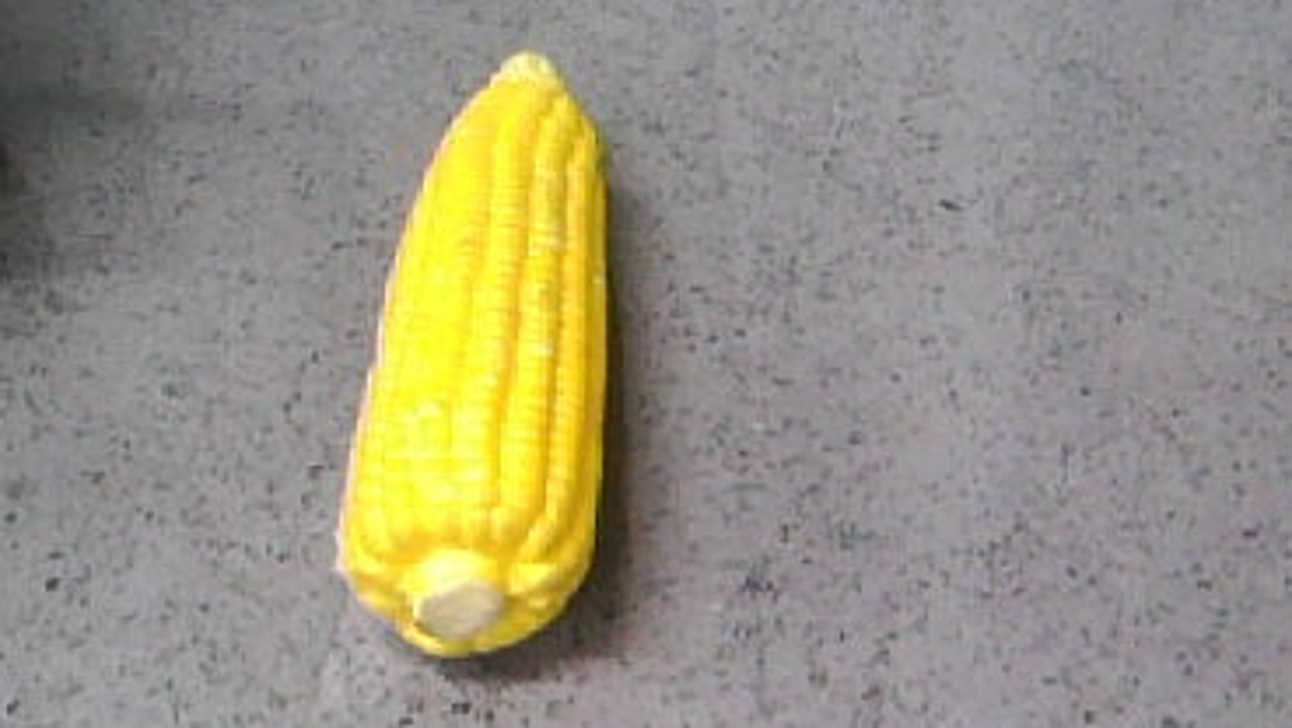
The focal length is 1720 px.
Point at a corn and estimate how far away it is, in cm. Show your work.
Pixel: (470, 495)
Endpoints: (378, 338), (603, 370)
Span in pixels = √((603 − 378)² + (370 − 338)²) = 227 px
Real span ≈ 4.5 cm
Distance from the camera = focal length × real span / span in pixels = 1720 × 4.5 / 227 = 34.1 cm
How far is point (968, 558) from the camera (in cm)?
36.2
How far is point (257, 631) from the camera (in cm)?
35.0
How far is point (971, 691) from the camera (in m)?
0.337
